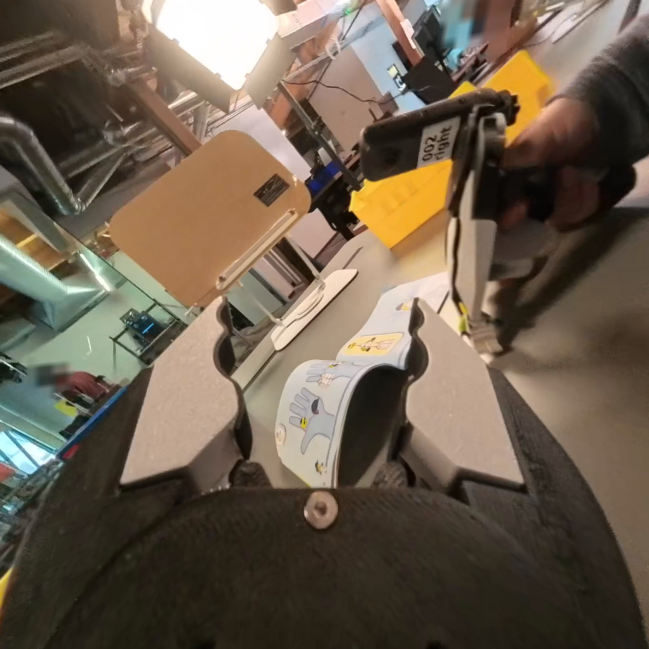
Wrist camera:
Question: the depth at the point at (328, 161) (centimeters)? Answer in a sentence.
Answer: The distance from the camera to the point at (328, 161) is 220.9 centimetres.

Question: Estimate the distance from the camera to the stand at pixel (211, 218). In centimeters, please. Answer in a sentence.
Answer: The stand at pixel (211, 218) appears at a camera distance of 52.1 centimetres.

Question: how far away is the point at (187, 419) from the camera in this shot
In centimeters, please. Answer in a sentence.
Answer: From the lens, the point at (187, 419) is about 7.1 centimetres away.

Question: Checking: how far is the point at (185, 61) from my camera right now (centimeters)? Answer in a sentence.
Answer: The estimated depth of the point at (185, 61) from the camera is 70.8 centimetres.

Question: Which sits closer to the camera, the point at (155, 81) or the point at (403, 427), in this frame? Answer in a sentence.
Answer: Checking the point at (155, 81) against the point at (403, 427), the one with less depth is the point at (403, 427).

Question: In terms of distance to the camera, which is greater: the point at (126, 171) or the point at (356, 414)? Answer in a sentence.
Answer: In terms of distance to the camera, between the point at (126, 171) and the point at (356, 414) the larger belongs to the point at (126, 171).

